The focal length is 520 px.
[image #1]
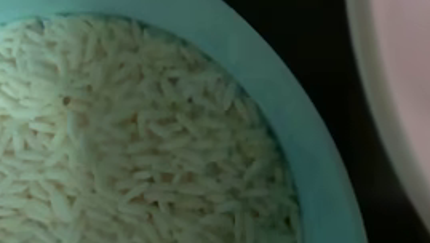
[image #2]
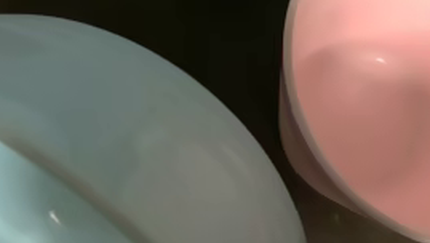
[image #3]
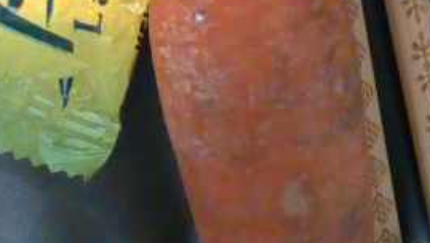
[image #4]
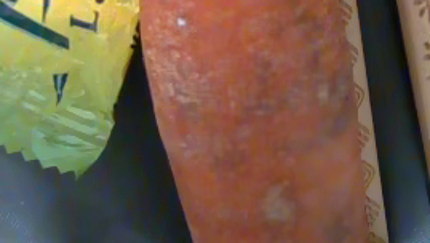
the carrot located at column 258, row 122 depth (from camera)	0.064m
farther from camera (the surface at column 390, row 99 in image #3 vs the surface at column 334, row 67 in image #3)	the surface at column 390, row 99 in image #3
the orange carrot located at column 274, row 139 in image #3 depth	0.064m
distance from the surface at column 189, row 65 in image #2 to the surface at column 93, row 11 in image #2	0.037m
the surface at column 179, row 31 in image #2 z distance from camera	0.183m
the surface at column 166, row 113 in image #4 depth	0.068m
